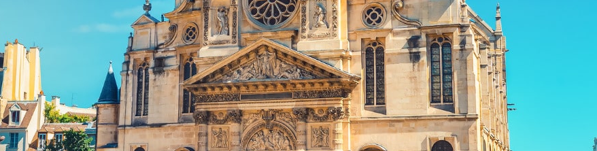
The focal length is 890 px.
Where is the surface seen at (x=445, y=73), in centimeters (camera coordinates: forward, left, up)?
(3860, -627, 7)

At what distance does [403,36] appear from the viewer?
3911cm

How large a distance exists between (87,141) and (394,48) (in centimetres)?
2587

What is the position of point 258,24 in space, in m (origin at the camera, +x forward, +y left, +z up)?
(40.91, 1.87, 2.33)

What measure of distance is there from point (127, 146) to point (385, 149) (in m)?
12.8

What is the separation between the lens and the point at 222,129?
40233 millimetres

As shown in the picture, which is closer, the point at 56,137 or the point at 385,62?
the point at 385,62

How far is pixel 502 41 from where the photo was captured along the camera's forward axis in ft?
201

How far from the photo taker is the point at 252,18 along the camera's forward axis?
41.1 m

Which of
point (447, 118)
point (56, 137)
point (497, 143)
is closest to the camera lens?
point (447, 118)

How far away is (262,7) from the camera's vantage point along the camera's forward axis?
41.1 meters

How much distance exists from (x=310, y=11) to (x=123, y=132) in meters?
11.2

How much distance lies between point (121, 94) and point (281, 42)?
9.09m

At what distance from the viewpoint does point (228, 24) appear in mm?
41161

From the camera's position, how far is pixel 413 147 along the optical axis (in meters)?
38.0

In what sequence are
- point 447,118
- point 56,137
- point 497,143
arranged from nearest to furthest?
point 447,118 < point 497,143 < point 56,137

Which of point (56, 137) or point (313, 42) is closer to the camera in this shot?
point (313, 42)

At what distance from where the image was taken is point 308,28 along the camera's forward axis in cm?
3993

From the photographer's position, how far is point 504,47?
6208cm

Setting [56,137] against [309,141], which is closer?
[309,141]

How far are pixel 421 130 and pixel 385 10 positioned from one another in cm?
557

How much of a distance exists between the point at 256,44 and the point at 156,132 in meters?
7.19

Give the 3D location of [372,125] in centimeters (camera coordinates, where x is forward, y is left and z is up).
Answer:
(3896, -322, -217)
